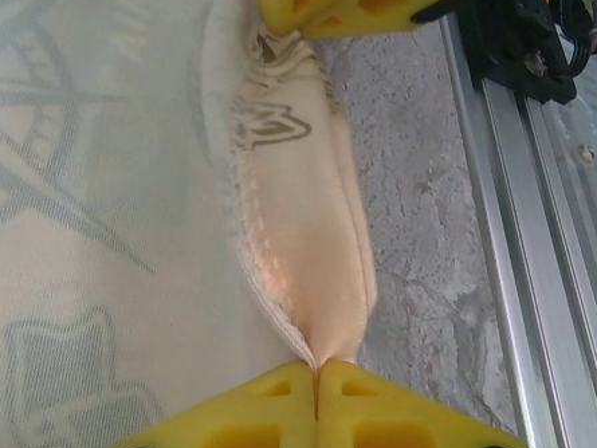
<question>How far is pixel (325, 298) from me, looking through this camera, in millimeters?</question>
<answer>The camera is 90 millimeters from pixel (325, 298).</answer>
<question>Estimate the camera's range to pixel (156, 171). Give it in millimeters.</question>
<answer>The camera is 138 millimeters from pixel (156, 171).</answer>
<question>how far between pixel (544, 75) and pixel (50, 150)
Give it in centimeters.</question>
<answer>Looks like 23.0 centimeters.</answer>
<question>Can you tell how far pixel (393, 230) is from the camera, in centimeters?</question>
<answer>Looks like 17.4 centimeters.</answer>
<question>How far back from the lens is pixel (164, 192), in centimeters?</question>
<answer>Pixel (164, 192) sits about 13.7 centimeters away.</answer>
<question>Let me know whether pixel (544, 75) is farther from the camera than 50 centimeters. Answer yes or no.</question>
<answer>no</answer>
